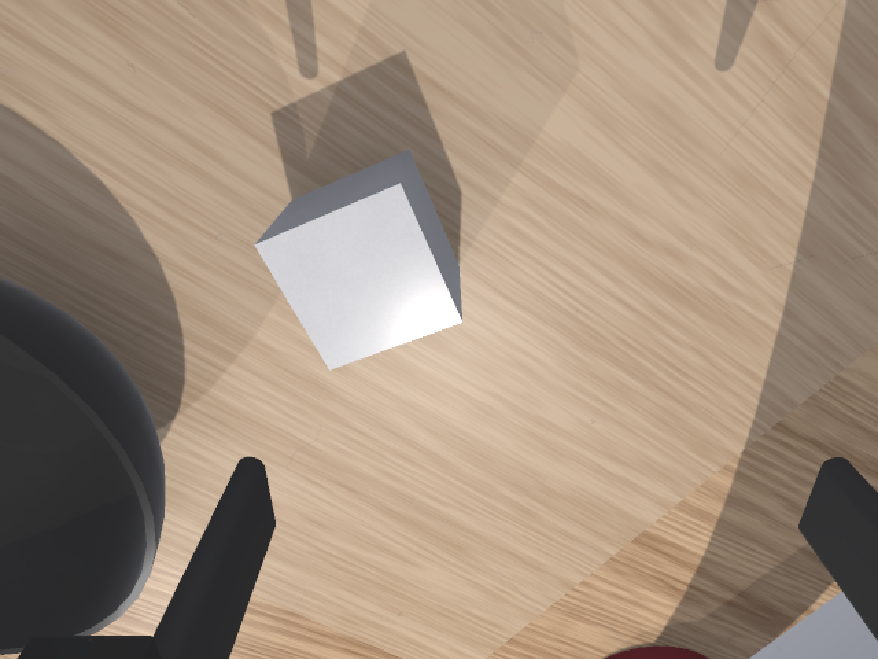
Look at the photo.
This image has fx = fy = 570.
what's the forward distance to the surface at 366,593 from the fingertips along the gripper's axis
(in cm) 11.9 cm
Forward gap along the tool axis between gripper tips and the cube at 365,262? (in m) 0.070 m
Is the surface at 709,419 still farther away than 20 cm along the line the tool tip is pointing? no
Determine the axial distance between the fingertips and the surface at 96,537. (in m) 0.089 m
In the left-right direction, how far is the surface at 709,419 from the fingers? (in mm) right: 96 mm
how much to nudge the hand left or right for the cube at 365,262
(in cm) left: 4.2 cm
